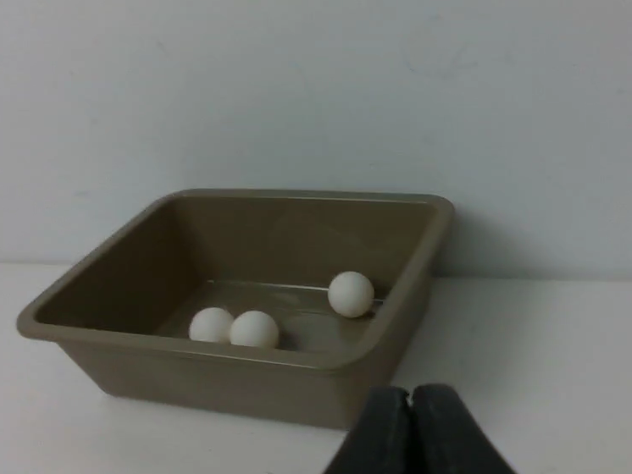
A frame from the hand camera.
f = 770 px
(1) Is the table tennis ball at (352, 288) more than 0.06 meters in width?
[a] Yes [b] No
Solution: b
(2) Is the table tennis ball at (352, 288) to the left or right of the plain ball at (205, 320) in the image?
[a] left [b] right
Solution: b
